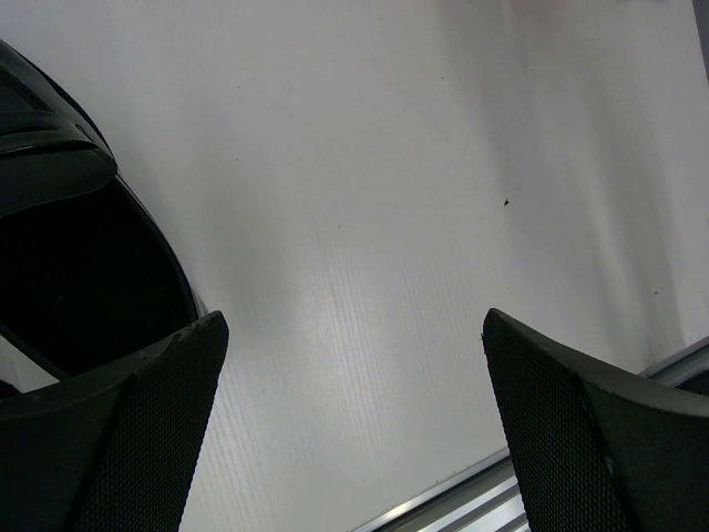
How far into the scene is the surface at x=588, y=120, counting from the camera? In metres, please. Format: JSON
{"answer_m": 0.483}
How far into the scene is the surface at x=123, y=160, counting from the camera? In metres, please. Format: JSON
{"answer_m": 0.284}
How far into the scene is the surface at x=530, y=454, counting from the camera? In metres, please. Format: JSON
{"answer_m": 0.109}
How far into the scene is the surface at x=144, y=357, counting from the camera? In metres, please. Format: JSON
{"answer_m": 0.101}
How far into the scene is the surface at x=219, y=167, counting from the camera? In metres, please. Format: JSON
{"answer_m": 0.310}
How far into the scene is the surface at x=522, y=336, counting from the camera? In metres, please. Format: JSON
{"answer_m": 0.115}
